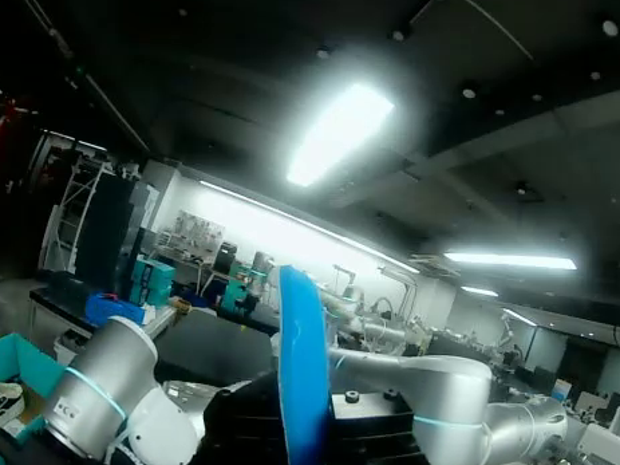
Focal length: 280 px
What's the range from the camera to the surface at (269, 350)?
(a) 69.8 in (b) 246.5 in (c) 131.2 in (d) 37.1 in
a
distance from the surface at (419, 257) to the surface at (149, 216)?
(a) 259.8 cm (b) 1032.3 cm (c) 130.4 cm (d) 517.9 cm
d
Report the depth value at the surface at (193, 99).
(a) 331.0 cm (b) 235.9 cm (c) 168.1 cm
a
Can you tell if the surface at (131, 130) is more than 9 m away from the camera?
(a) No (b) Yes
a
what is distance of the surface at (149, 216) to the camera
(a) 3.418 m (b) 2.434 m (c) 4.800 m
c
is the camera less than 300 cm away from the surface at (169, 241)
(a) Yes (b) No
b
